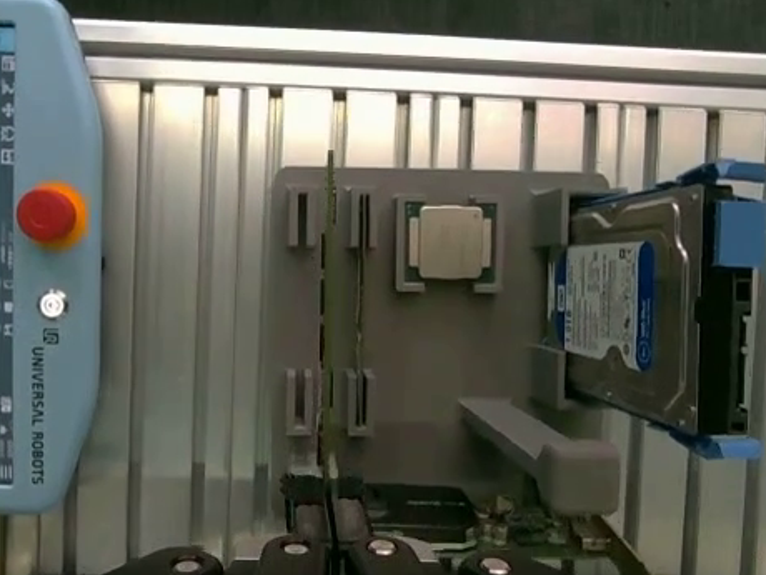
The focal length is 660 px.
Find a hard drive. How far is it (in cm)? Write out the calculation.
Position in the image: (655, 267)
Opposite edges: (643, 416), (666, 186)
Size in pixels = sqrt((666 - 643)^2 + (416 - 186)^2) = 231 px
Actual size: about 10.4 cm
Depth = focal length * actual size / size in pixels = 660 * 10.4 / 231 = 29.7 cm
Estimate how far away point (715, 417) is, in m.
0.263
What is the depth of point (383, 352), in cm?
40.5
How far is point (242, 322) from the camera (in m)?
0.410
